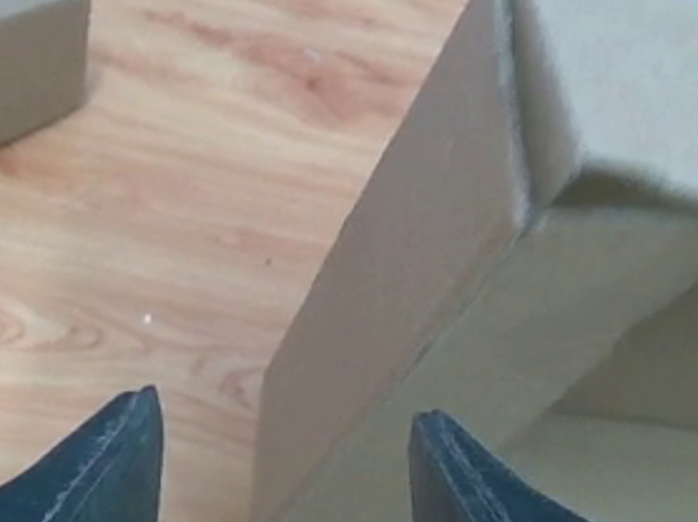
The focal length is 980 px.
Question: Length of the straight line joining pixel (618, 63) and pixel (483, 294)? (Unit: mm) Format: JSON
Answer: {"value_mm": 51}

Question: Looking at this photo, what's the depth of pixel (498, 252)? (Unit: mm) Format: JSON
Answer: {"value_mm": 188}

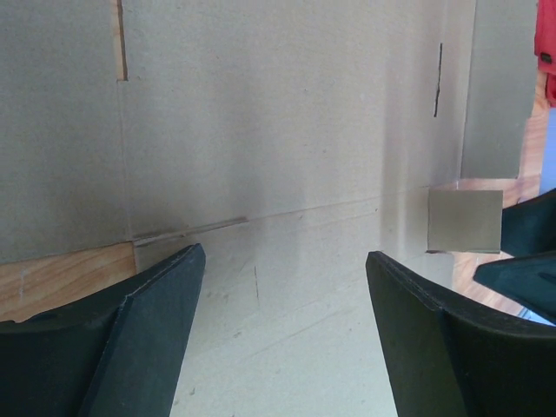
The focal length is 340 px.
Question: Length of the straight line joining pixel (435, 159) and pixel (538, 151)? (Unit: mm) Format: JSON
Answer: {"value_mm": 382}

Question: Looking at this photo, what's the depth of pixel (204, 241)? (Unit: mm) Format: JSON
Answer: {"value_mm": 157}

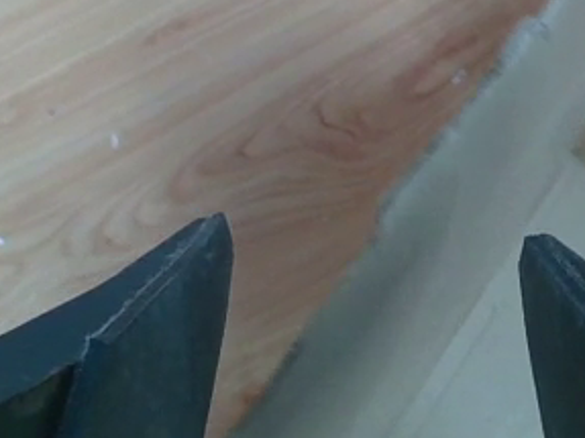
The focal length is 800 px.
Question: Length of the straight line joining pixel (380, 151) and pixel (202, 284)? (Unit: mm) Format: JSON
Answer: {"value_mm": 255}

Question: Looking at this photo, what's the depth of pixel (518, 406)? (Unit: mm) Format: JSON
Answer: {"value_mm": 362}

